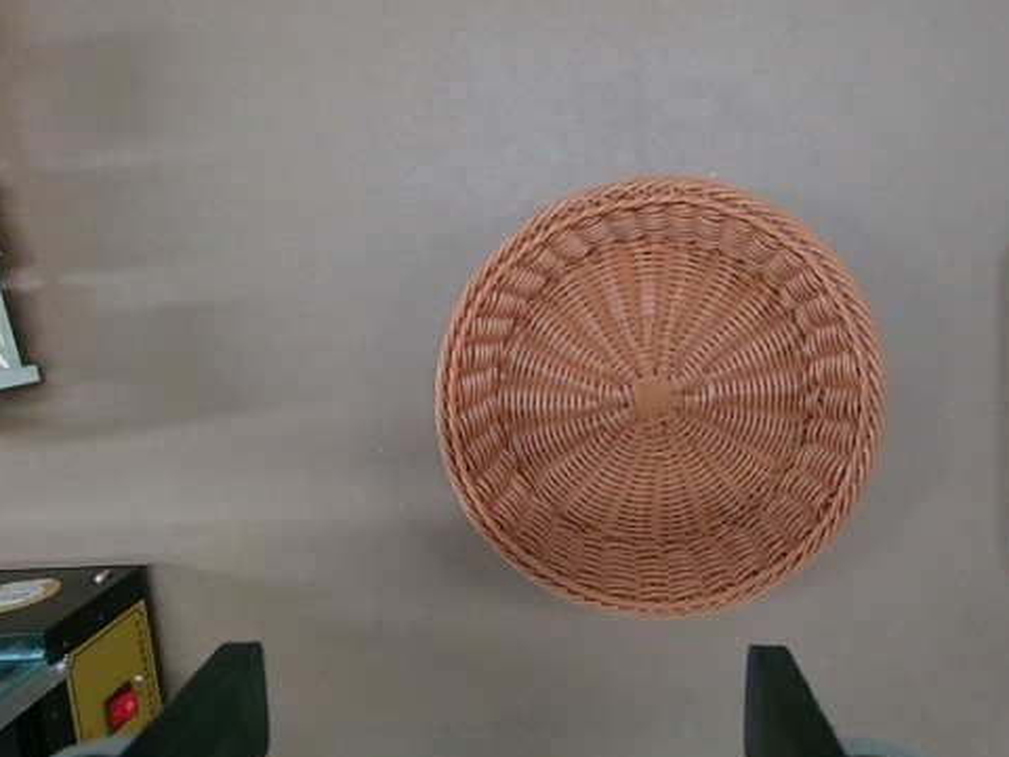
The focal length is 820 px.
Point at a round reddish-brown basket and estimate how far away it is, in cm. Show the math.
Position in the image: (663, 385)
Opposite edges: (438, 397), (881, 397)
Apparent span = 881 − 438 = 443 px
True span ≈ 28.8 cm
Depth = focal length × true span / apparent span = 820 × 28.8 / 443 = 53.3 cm
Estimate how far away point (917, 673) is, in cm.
61.4
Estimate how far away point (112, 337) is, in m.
0.594
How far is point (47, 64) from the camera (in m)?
0.564
